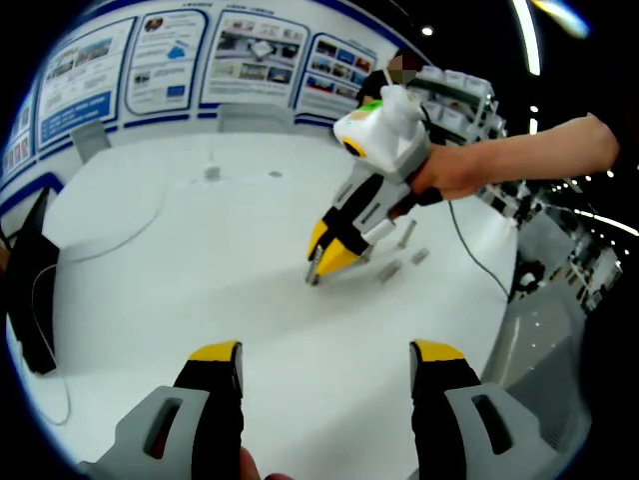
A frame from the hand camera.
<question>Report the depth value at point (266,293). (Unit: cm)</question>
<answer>23.6 cm</answer>
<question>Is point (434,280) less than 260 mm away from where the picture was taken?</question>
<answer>no</answer>
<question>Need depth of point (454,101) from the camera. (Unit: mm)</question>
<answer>2592 mm</answer>
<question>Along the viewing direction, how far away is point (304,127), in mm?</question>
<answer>2208 mm</answer>
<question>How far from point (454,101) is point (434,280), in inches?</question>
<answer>160.5 in</answer>
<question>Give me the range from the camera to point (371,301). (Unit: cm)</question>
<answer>26.6 cm</answer>
